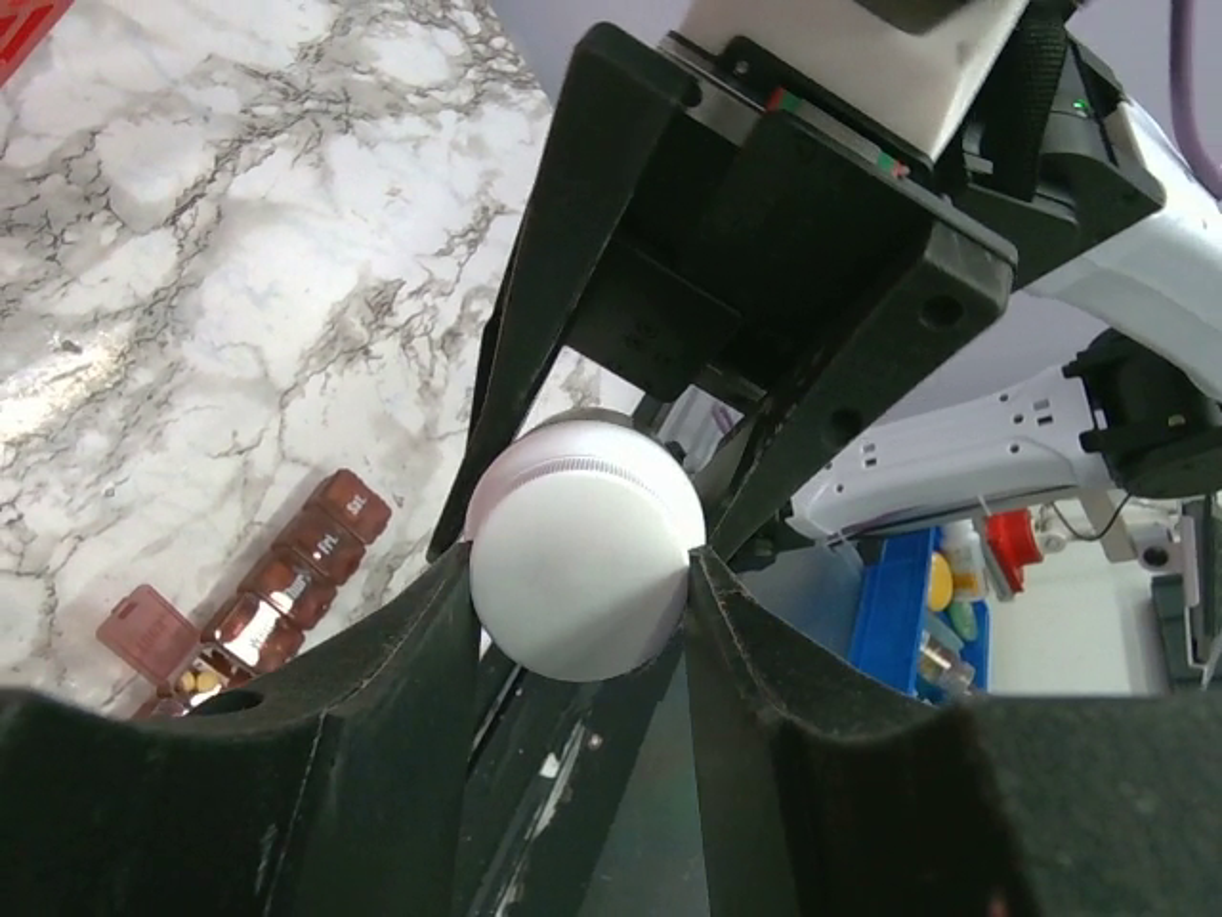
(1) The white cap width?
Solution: ~4.6 centimeters.
